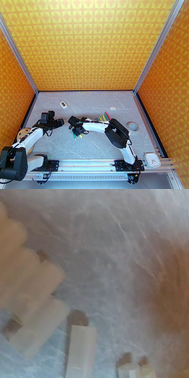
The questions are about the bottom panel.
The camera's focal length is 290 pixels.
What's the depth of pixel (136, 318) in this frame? 20.8 cm
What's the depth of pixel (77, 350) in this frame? 17.6 cm
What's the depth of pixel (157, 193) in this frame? 23.1 cm
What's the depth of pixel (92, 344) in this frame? 18.3 cm
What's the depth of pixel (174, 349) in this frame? 23.7 cm
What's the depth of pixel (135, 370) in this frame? 20.6 cm
